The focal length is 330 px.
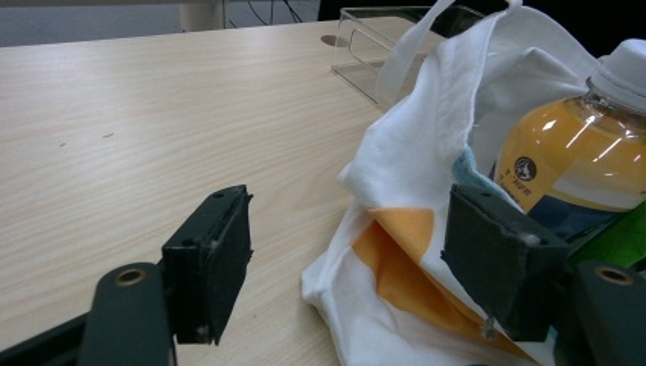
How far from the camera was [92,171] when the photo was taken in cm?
25.3

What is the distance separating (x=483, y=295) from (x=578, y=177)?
0.091 m

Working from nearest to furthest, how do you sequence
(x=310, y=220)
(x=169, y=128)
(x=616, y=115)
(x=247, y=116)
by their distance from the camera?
1. (x=616, y=115)
2. (x=310, y=220)
3. (x=169, y=128)
4. (x=247, y=116)

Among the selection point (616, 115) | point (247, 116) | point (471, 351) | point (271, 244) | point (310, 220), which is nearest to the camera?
point (616, 115)

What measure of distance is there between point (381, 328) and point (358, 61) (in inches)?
14.76

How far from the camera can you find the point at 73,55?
1.218ft

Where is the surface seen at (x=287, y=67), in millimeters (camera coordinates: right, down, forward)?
(-48, -154, 439)

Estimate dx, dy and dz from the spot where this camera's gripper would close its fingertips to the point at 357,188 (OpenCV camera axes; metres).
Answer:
(0.010, -0.005, 0.071)

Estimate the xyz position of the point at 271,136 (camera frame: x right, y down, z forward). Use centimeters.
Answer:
(-5.0, -4.6, 32.5)

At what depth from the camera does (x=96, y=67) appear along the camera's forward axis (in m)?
0.360

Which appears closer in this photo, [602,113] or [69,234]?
[602,113]

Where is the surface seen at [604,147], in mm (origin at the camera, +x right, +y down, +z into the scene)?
(113, -15, 132)

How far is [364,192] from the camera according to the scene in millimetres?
183

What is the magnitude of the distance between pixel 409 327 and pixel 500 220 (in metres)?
0.143

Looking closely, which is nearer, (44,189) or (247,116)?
(44,189)

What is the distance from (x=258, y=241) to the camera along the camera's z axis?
9.17 inches

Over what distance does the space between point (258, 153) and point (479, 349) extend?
0.225m

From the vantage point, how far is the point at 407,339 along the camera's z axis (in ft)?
0.609

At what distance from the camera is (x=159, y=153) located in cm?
28.1

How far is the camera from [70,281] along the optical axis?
0.190 m

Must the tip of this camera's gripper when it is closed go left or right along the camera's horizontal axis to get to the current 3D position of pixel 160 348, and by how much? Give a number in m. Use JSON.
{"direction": "left", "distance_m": 0.033}

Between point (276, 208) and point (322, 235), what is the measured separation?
0.139ft

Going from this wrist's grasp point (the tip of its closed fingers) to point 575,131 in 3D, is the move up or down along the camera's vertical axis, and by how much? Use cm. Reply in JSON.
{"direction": "up", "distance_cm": 2.9}

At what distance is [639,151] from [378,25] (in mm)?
389

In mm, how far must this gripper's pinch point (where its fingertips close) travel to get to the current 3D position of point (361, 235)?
102

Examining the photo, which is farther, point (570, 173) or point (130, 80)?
point (130, 80)

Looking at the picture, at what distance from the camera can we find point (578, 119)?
138 millimetres
